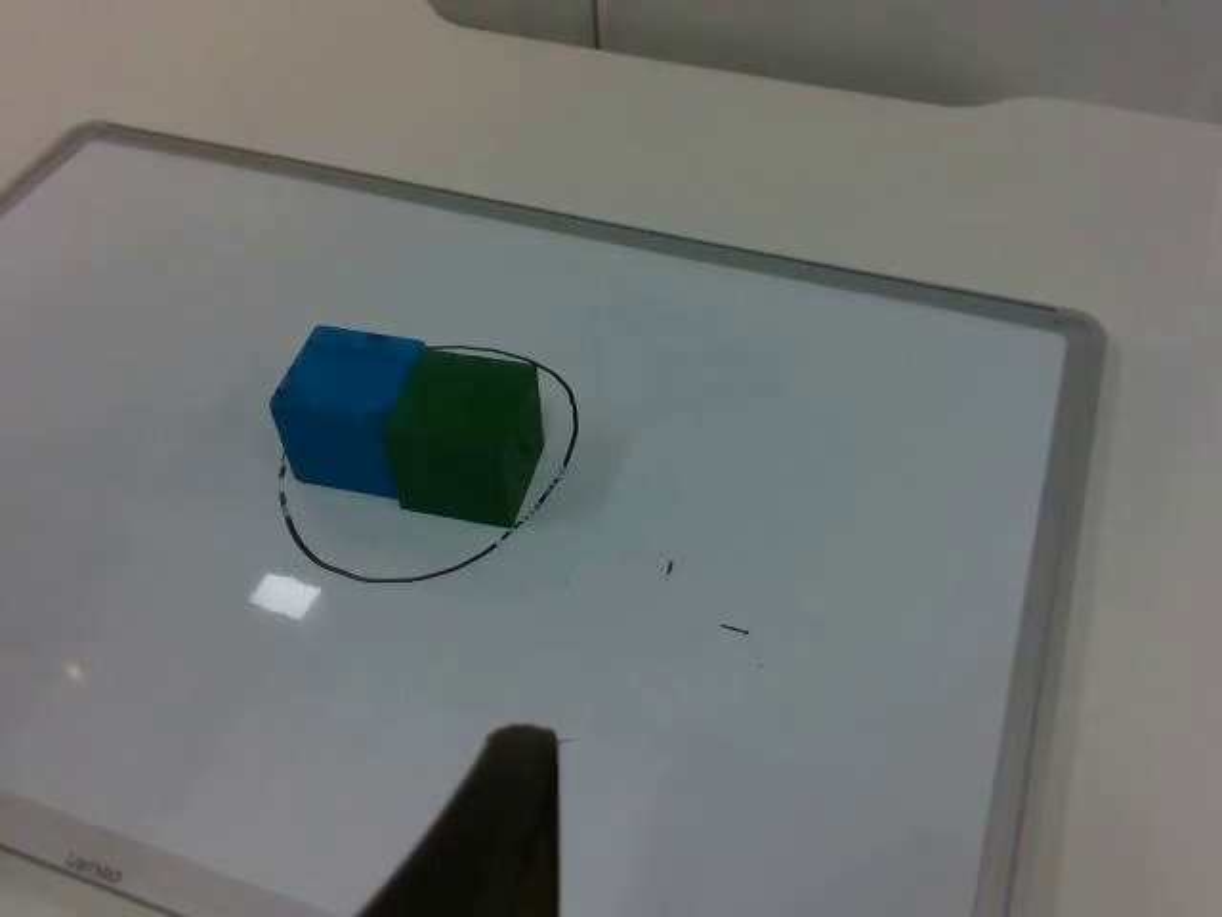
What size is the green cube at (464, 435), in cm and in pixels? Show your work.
Real size ≈ 6.7 cm
Endpoints: (450, 517), (479, 355)
Apparent size = √((479 - 450)² + (517 - 355)²) = 165 px
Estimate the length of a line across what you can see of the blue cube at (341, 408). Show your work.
Real size ≈ 6.6 cm
Endpoints: (326, 486), (357, 330)
Apparent size = √((357 - 326)² + (486 - 330)²) = 159 px
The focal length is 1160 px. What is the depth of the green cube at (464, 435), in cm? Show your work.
Depth = focal length × real size / apparent size = 1160 × 6.7 / 165 = 47.1 cm
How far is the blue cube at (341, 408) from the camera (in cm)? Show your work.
Depth = focal length × real size / apparent size = 1160 × 6.6 / 159 = 48.2 cm
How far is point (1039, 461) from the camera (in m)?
0.492
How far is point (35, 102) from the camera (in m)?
0.717
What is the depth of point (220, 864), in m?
0.380
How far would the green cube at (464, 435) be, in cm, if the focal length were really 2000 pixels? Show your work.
Depth = focal length × real size / apparent size = 2000 × 6.7 / 165 = 81.2 cm
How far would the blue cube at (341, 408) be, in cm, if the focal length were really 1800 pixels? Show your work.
Depth = focal length × real size / apparent size = 1800 × 6.6 / 159 = 74.7 cm
